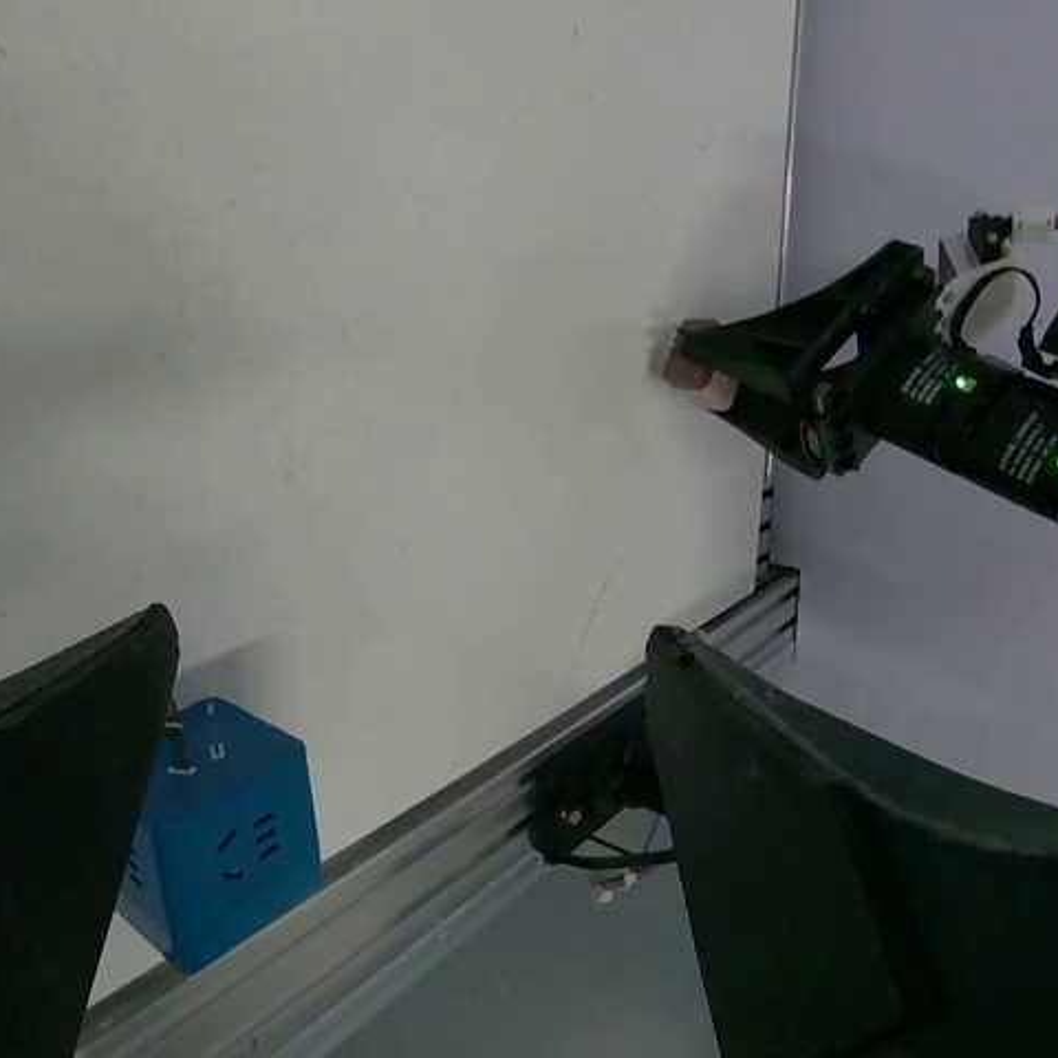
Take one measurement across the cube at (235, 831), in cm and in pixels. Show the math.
Physical size ≈ 8.2 cm
Edges: (195, 973), (267, 723)
Apparent size = √((267 − 195)² + (973 − 723)²) = 260 px
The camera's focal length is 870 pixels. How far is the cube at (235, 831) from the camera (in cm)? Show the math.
Depth = focal length × physical size ÷ apparent size = 870 × 8.2 ÷ 260 = 27.4 cm
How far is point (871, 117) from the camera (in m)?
0.652
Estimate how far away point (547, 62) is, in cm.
41.2
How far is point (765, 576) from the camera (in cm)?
76.3
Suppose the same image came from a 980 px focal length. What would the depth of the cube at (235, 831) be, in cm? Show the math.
Depth = focal length × physical size ÷ apparent size = 980 × 8.2 ÷ 260 = 30.9 cm
